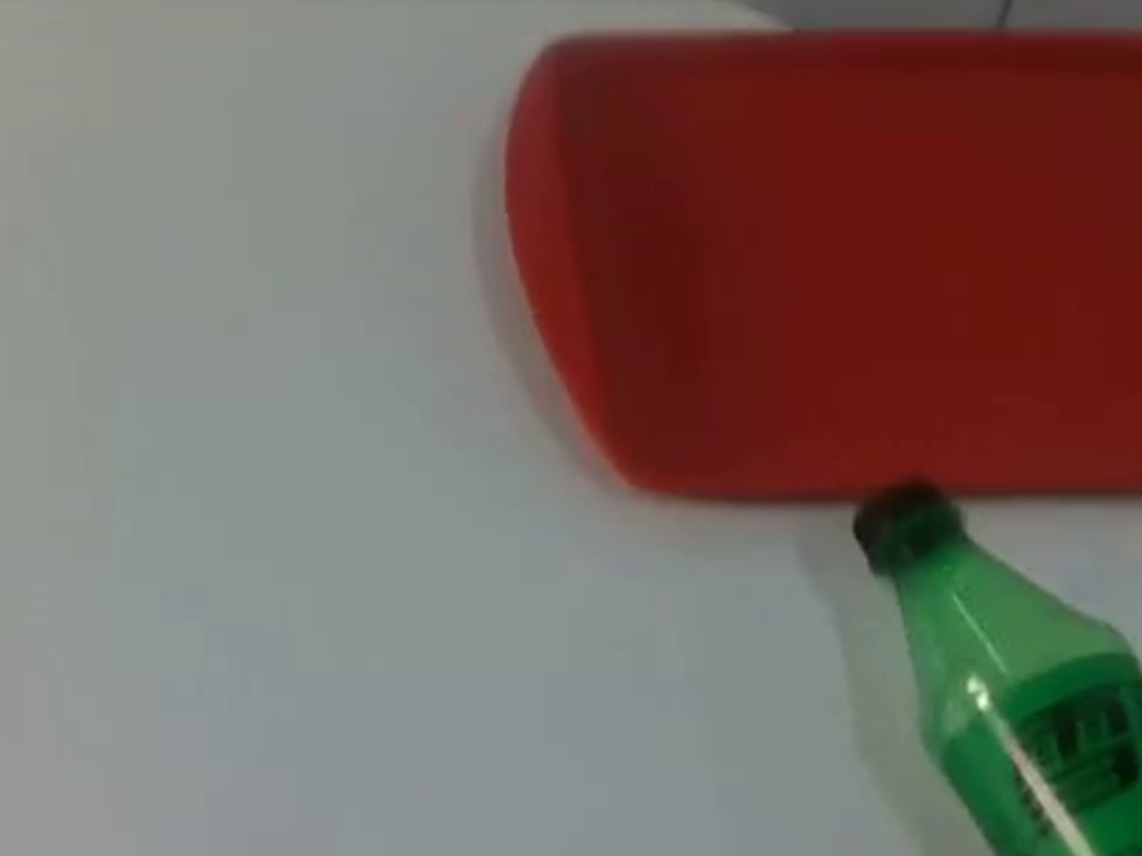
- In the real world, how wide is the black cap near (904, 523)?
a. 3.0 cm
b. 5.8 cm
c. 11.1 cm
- a
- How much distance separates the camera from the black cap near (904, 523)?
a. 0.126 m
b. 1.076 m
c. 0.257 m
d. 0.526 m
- d
